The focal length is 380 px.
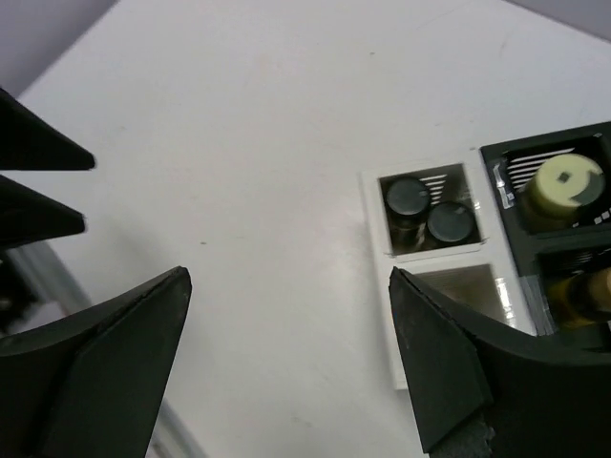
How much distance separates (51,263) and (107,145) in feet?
0.668

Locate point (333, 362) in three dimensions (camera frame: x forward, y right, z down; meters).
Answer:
(0.420, 0.031, 0.143)

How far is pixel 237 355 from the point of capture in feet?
1.467

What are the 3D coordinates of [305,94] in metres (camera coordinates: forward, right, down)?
(0.544, 0.000, -0.204)

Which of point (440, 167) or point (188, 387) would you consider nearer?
point (440, 167)

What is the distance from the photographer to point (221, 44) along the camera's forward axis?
615 millimetres

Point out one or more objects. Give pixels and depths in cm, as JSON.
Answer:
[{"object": "squat cream jar", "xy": [565, 186], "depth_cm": 29.6}]

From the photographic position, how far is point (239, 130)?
1.808 ft

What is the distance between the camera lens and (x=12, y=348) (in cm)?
6.8

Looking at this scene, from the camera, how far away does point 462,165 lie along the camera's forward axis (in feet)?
1.065

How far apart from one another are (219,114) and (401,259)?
0.392m

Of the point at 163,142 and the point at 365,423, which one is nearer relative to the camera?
the point at 365,423

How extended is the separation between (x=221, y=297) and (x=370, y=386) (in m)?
0.210

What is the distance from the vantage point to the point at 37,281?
547mm

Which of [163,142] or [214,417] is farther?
[163,142]

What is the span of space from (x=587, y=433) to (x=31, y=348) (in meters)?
0.091

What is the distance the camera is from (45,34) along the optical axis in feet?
2.282

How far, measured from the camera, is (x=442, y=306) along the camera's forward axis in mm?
102
